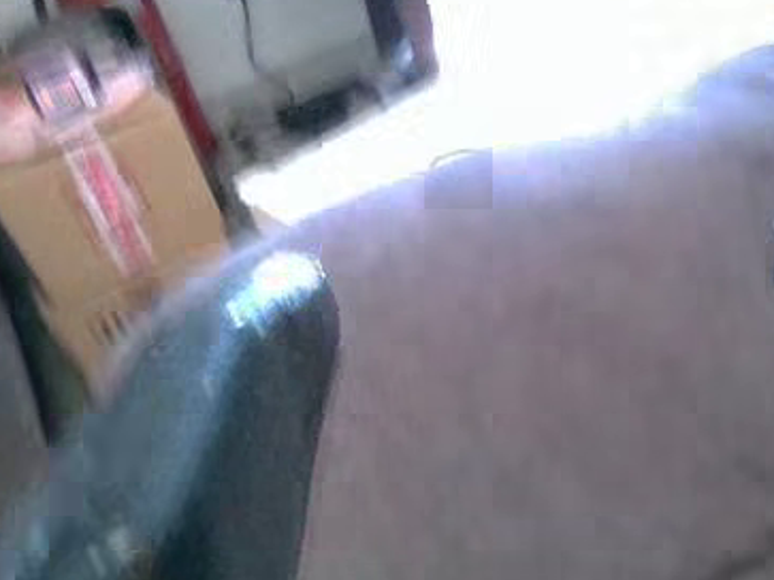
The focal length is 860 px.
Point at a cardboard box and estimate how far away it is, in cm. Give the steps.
Pixel: (116, 205)
Opposite edges: (13, 240), (198, 163)
Span in the image = √((198 - 13)² + (240 - 163)²) = 200 px
Real span ≈ 22.4 cm
Distance = focal length × real span / span in the image = 860 × 22.4 / 200 = 96.3 cm
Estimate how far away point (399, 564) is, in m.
0.347
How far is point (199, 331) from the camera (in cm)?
7.4
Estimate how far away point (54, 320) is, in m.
1.038
